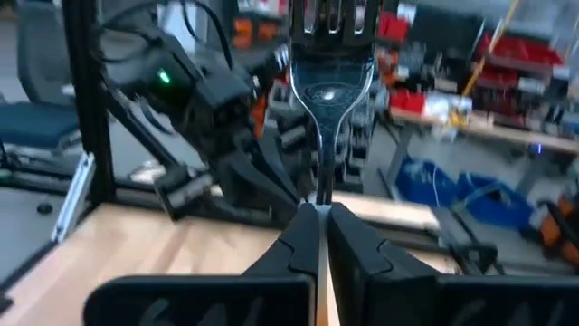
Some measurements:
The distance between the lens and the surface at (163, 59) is 0.286 metres.
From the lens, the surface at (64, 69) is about 1.755 metres away.
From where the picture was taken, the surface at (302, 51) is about 0.106 metres away.
